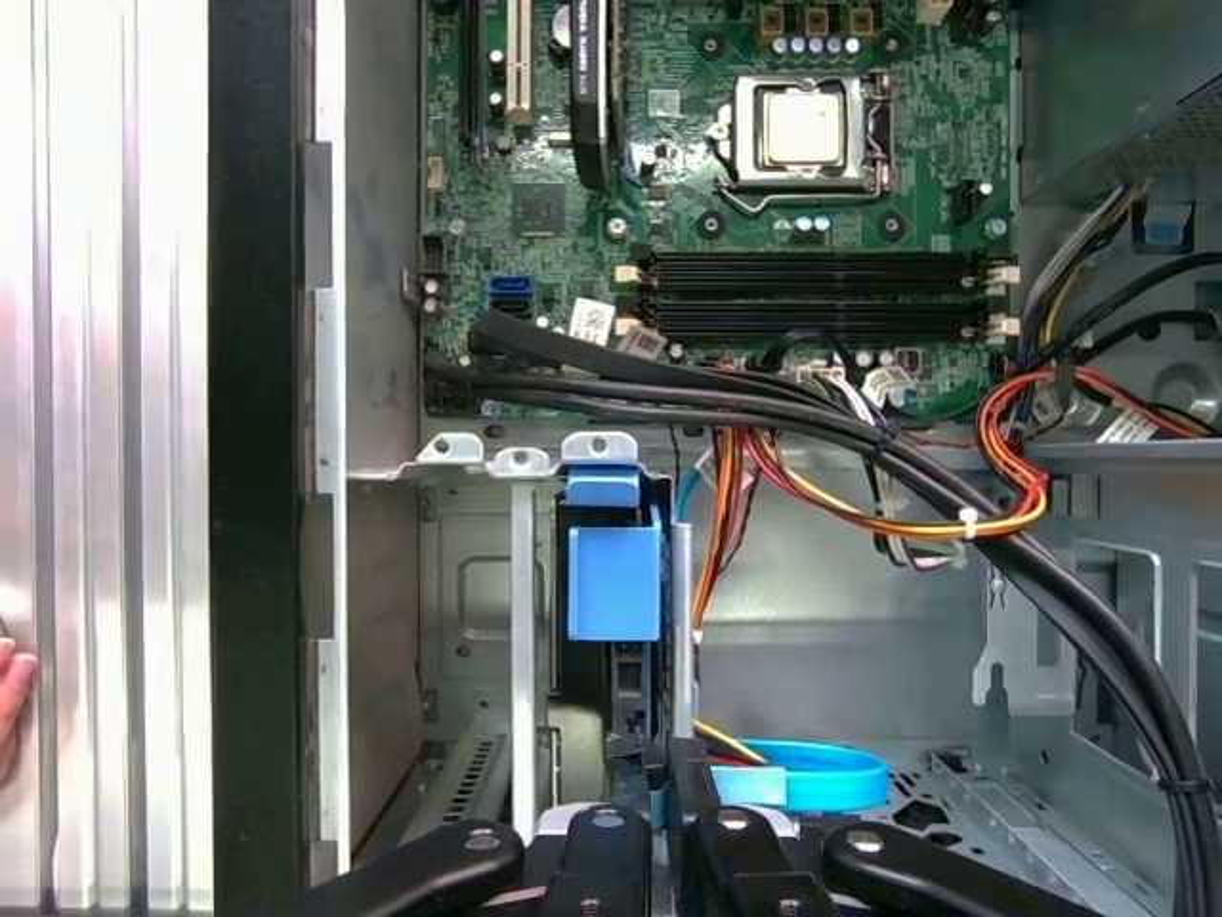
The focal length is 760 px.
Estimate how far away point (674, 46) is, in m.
0.31
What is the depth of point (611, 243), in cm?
31.2
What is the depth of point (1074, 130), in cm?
28.5
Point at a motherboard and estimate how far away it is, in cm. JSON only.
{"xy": [663, 180], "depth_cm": 31.2}
